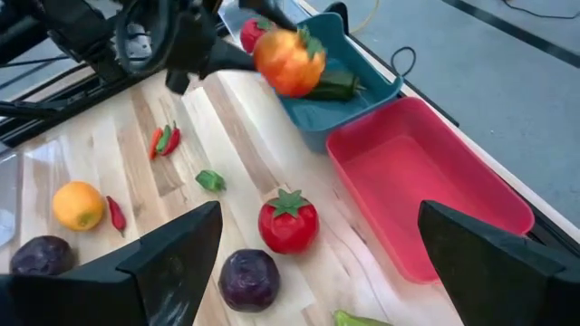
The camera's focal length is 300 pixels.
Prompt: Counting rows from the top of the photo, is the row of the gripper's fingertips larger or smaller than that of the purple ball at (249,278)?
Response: Smaller

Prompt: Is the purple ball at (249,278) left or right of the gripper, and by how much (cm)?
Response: Left by 5.6 cm

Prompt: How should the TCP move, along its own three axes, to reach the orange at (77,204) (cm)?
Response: Left by 30.7 cm; down by 13.5 cm; forward by 25.7 cm

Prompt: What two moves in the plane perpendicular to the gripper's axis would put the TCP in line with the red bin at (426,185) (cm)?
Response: Right by 15.0 cm; down by 9.5 cm

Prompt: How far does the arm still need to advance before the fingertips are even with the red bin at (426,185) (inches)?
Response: 9.2 in

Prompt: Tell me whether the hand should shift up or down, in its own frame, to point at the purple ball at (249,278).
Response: Down

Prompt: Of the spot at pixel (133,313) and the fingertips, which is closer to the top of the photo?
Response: The fingertips

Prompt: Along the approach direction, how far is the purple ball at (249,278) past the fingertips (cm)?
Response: 13.9 cm

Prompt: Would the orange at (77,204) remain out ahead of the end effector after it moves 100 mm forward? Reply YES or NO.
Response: YES

